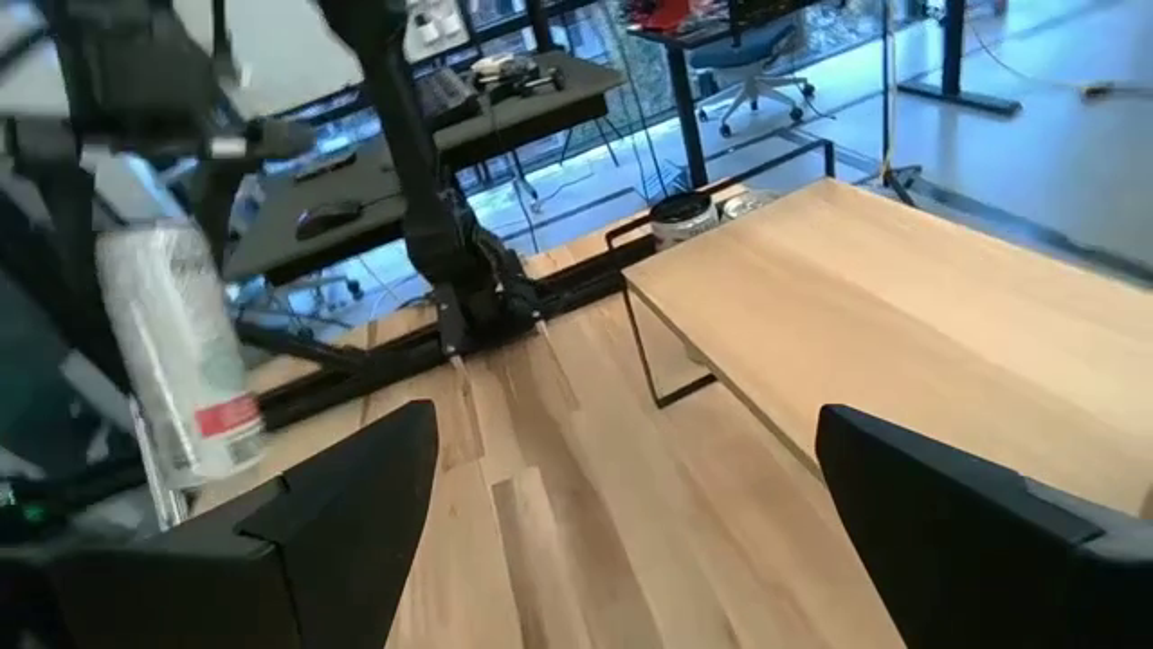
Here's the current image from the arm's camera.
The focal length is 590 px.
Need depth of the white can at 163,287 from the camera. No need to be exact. The white can at 163,287 sits about 322 mm away.
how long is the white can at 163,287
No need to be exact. close to 148 mm
